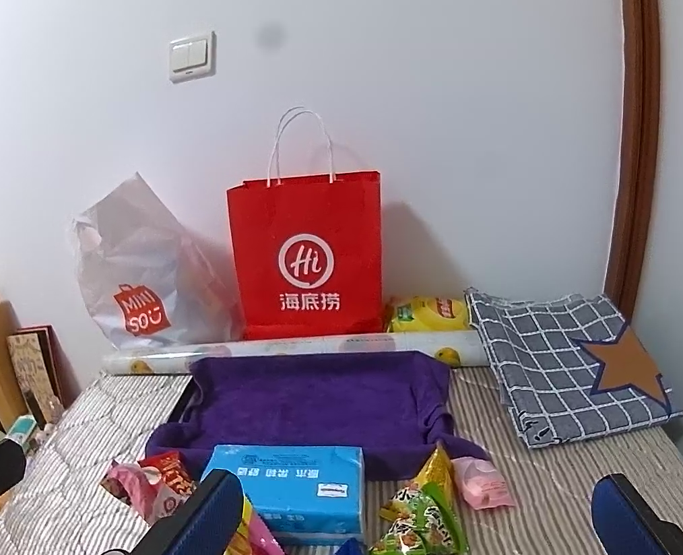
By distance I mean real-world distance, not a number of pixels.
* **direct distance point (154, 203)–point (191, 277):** 13.5 cm
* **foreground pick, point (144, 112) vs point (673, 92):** point (673, 92)
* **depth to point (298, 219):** 59.7 cm
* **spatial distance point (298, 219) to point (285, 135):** 18.7 cm
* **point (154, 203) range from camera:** 60.0 cm
